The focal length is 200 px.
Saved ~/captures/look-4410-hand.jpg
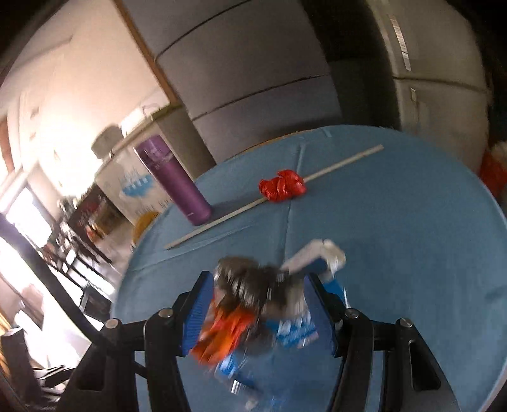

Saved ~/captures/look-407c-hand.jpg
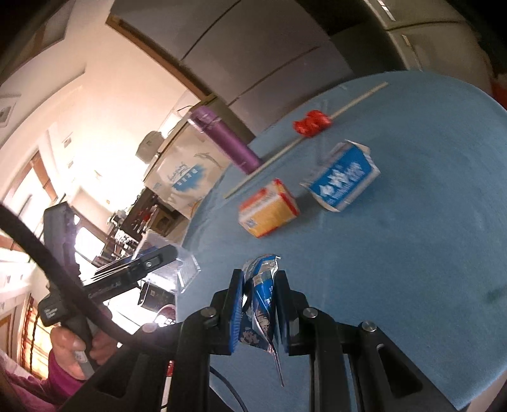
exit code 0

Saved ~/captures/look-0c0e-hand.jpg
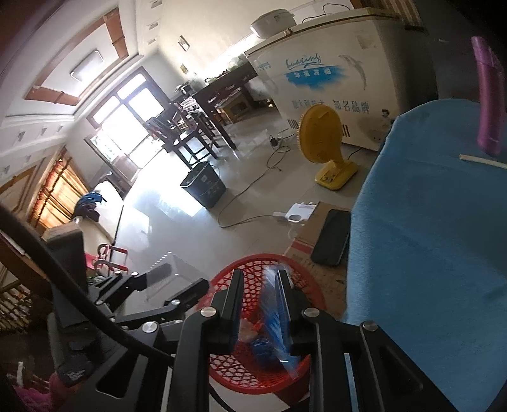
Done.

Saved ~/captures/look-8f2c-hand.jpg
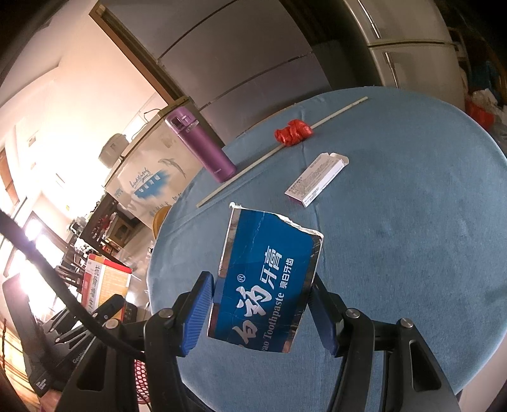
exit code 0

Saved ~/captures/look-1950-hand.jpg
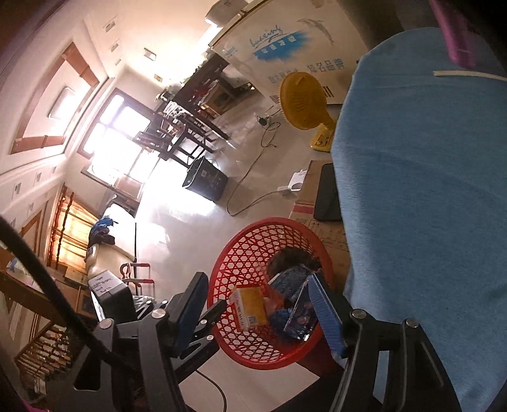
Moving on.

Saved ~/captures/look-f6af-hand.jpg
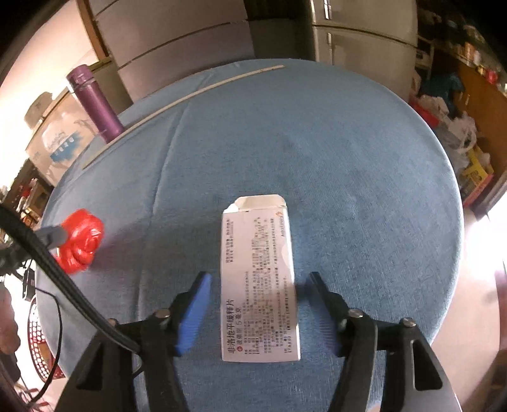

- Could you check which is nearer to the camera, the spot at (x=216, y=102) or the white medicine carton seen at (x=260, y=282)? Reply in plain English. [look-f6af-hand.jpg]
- The nearer one is the white medicine carton seen at (x=260, y=282).
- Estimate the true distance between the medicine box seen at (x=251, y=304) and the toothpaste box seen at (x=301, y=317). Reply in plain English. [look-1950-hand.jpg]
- I get 10.3 cm.
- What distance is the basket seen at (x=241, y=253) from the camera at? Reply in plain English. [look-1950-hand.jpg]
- Approximately 36.8 cm.
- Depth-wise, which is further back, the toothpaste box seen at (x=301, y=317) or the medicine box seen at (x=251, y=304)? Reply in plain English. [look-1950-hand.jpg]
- The medicine box is deeper.
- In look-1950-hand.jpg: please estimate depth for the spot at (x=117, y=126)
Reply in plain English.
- Somewhere near 386.0 cm.
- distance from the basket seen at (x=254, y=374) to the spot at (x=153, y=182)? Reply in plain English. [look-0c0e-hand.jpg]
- roughly 361.7 cm
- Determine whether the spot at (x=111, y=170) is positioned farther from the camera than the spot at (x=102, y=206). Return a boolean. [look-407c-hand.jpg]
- False
